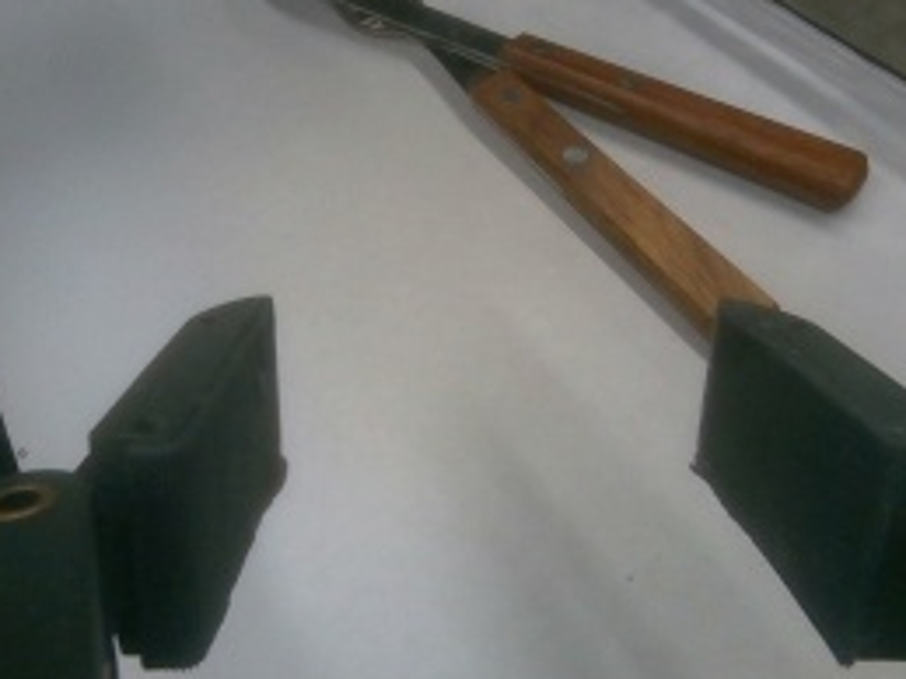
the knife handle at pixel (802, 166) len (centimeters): 9.6
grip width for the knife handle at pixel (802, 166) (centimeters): 1.4
